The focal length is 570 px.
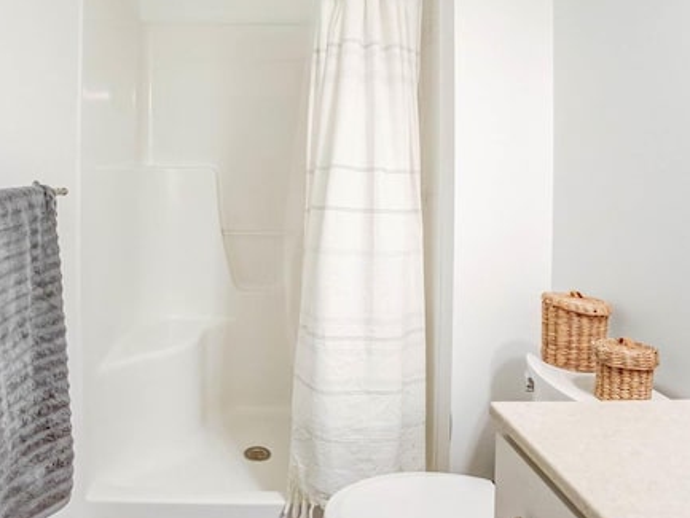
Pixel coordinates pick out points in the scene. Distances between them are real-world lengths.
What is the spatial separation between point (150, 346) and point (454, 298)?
1.25 metres

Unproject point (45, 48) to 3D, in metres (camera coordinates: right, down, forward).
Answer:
(-0.76, -0.53, 1.38)

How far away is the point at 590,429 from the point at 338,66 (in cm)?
124

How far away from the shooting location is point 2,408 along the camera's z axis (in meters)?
0.99

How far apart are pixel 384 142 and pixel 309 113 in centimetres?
25

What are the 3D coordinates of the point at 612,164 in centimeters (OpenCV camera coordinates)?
(65, -23, 145)

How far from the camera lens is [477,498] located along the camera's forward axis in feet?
4.65

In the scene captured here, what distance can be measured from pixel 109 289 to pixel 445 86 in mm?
1335

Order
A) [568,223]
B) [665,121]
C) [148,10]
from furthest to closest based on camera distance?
[148,10], [568,223], [665,121]

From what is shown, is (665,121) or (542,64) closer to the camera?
(665,121)

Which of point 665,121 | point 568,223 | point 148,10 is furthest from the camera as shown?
point 148,10

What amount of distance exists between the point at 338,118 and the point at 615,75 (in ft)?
2.33

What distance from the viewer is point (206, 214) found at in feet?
8.53

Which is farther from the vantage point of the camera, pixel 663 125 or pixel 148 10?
pixel 148 10

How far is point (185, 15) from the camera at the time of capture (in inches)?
101

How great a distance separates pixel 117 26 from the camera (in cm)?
209

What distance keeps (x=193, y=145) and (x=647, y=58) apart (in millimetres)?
1904

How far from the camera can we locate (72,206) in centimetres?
164

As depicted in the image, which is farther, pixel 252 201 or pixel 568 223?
pixel 252 201

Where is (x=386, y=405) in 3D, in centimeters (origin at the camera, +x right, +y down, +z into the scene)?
(12, 43, 172)

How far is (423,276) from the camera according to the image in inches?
70.7

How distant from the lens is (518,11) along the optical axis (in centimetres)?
167

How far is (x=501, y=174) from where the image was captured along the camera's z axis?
1674mm
